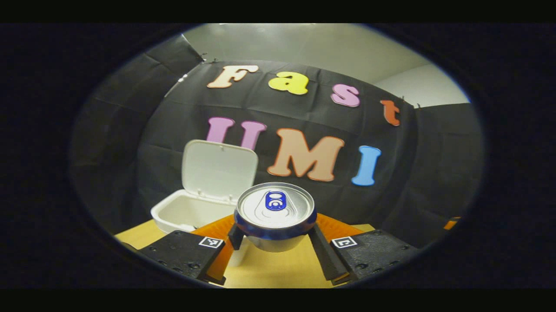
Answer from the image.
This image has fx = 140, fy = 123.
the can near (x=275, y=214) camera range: 0.096 m
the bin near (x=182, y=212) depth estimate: 0.273 m
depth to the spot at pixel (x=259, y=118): 0.666 m
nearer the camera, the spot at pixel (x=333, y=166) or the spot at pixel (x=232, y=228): The spot at pixel (x=232, y=228)
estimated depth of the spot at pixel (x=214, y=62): 0.686 m
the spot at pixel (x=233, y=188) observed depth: 0.346 m
